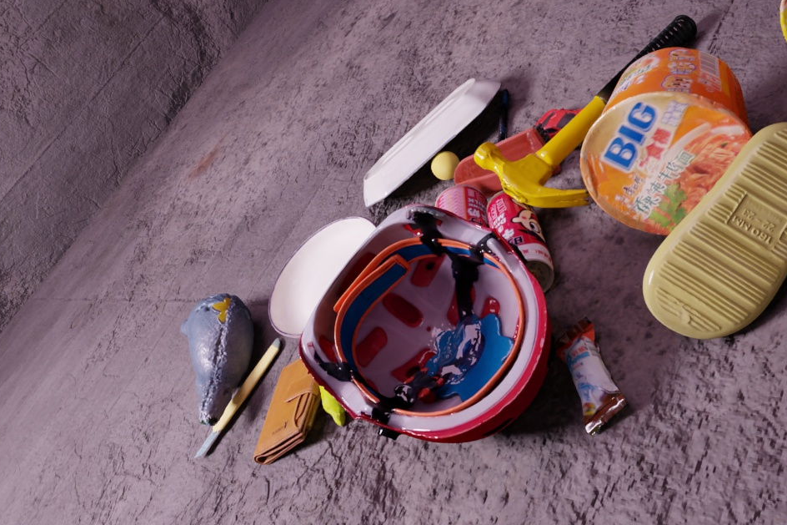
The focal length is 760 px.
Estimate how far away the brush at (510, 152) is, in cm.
93.1
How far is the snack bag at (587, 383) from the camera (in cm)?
65.3
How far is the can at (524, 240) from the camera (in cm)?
81.7
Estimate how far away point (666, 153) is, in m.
0.64
